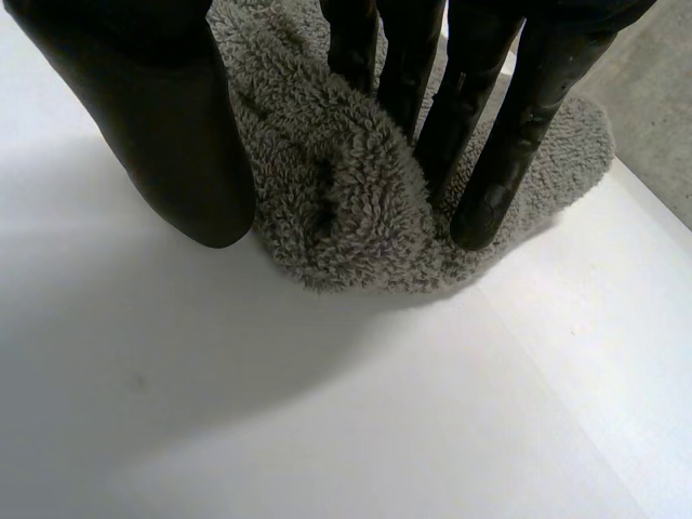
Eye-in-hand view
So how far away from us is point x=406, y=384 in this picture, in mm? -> 122 mm.
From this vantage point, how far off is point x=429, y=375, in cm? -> 12.7 cm.
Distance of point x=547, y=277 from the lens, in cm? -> 19.7 cm.
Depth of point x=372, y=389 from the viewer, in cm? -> 11.7 cm.
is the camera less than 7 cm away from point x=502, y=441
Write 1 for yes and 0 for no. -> 0
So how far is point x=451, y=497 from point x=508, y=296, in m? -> 0.084 m.
